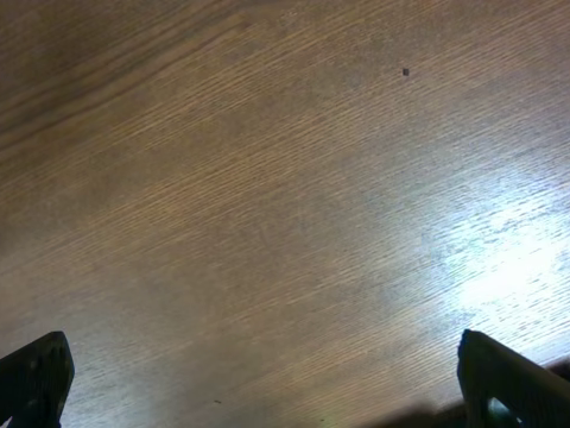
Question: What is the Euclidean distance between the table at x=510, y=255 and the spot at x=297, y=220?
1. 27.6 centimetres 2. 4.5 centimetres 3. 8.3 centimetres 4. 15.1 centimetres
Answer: 4.

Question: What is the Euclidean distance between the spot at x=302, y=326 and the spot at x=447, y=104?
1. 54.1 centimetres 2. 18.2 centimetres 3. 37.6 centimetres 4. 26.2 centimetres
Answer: 2.

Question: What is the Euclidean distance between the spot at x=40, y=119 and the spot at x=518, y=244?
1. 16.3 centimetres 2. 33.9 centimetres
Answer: 2.

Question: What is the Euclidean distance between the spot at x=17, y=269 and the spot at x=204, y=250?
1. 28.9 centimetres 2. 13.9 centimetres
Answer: 2.

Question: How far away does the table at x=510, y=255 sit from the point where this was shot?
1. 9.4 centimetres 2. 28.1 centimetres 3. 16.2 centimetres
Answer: 2.

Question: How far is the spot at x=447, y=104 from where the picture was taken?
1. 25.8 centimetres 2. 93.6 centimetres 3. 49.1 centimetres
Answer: 1.

